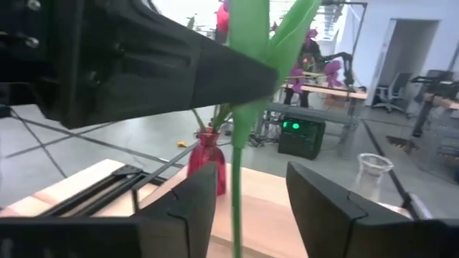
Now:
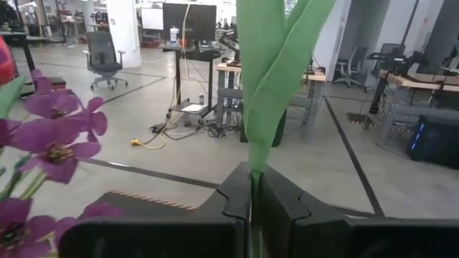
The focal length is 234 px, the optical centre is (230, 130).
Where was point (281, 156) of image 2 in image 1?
[317, 169]
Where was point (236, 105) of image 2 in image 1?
[276, 118]
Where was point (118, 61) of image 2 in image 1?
hidden
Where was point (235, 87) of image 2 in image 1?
[274, 101]
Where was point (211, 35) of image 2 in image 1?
hidden
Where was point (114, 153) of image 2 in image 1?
[164, 151]
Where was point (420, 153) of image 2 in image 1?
out of view
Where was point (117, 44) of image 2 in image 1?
hidden
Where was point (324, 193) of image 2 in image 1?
hidden
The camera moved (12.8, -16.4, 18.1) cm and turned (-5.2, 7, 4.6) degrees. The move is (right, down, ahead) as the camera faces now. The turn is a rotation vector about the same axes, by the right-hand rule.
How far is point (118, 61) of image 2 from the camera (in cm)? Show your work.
In image 1: hidden, so can't triangulate
Estimated depth: about 473.4 cm
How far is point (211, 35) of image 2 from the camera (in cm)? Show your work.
In image 1: hidden, so can't triangulate
Estimated depth: about 292.8 cm
